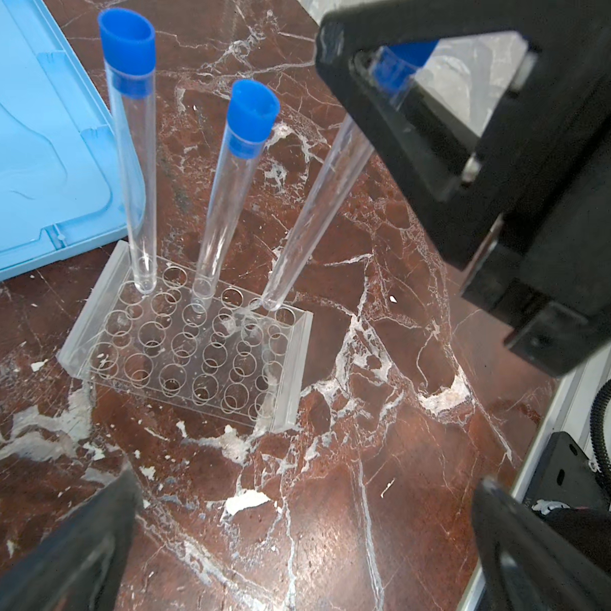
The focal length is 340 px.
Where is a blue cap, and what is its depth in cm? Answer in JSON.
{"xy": [126, 28], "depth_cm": 10.4}
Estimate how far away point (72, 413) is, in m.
0.199
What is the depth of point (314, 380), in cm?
26.3
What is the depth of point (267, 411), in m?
0.240
